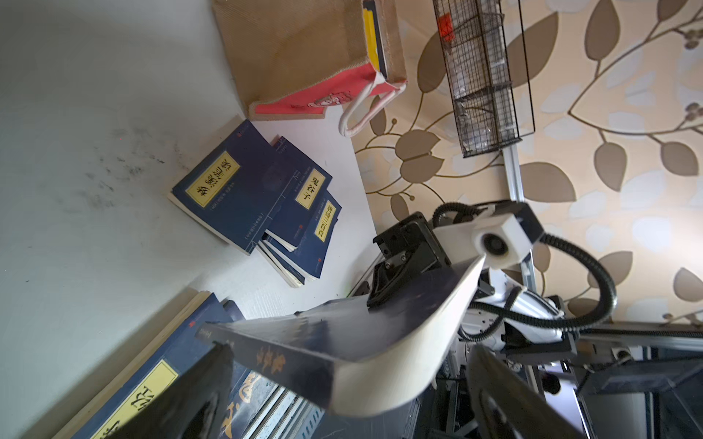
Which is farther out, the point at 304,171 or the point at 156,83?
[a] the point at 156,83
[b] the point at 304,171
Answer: b
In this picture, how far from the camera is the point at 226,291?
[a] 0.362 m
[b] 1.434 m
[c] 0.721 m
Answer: a
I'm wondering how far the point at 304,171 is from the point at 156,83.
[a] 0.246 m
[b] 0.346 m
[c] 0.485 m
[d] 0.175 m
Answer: a
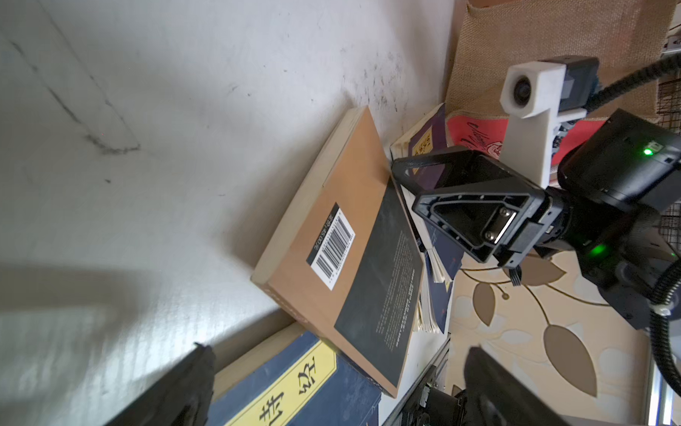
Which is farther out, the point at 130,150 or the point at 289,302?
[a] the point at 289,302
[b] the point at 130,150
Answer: a
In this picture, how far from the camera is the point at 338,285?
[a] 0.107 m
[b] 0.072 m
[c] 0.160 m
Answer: c
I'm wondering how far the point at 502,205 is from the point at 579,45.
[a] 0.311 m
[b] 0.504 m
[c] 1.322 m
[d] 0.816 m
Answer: a
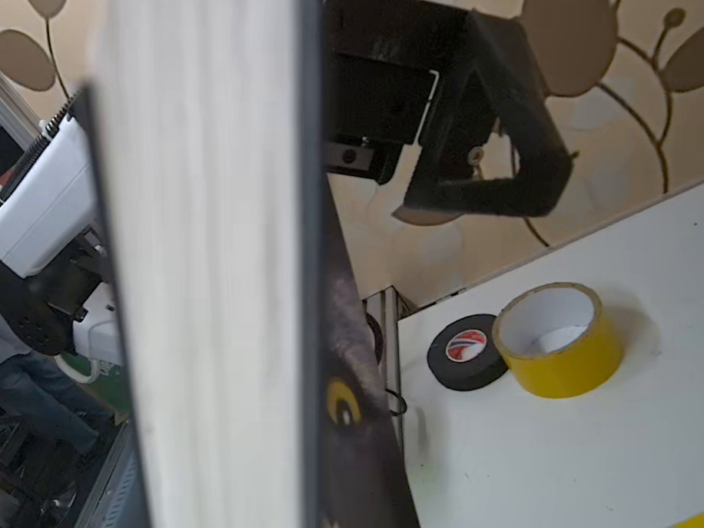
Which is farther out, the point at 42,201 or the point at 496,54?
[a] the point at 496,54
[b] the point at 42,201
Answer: b
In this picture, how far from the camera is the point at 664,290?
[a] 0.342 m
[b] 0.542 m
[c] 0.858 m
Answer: b
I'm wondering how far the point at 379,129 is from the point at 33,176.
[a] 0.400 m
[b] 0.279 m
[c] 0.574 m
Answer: b
